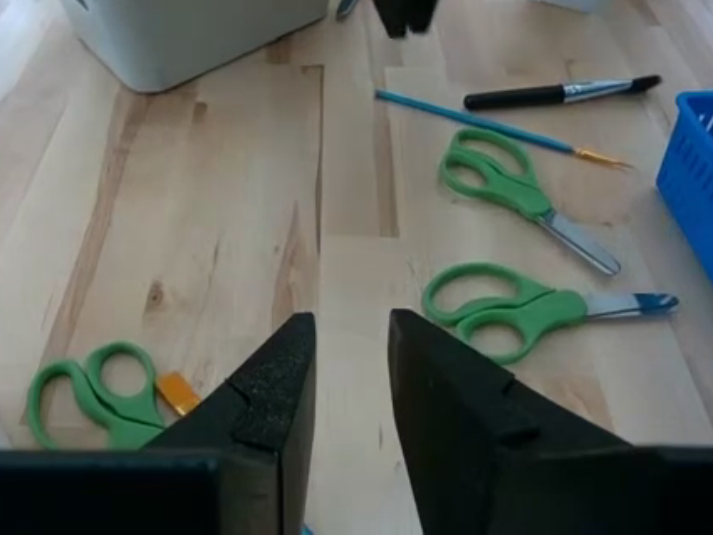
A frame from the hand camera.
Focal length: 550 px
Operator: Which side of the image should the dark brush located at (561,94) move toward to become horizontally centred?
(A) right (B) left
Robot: B
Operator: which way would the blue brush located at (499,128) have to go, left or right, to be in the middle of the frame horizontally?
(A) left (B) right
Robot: A
